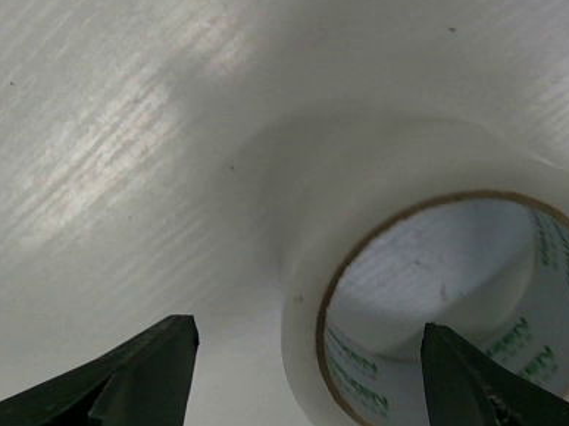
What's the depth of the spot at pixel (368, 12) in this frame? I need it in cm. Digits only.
16.6
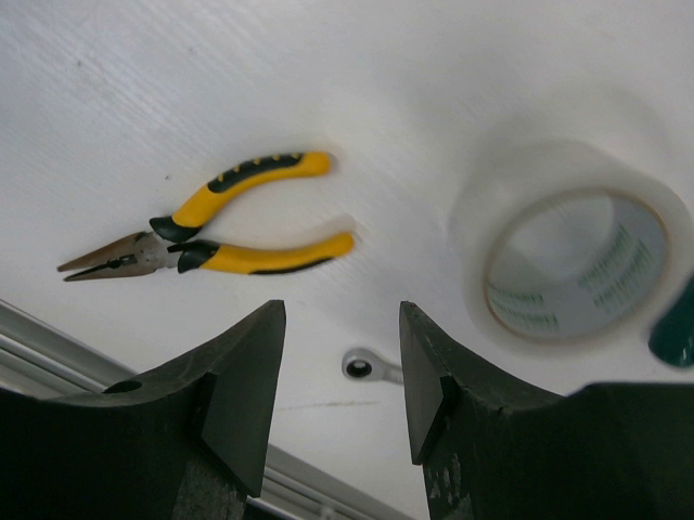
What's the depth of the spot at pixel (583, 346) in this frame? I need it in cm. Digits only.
20.5
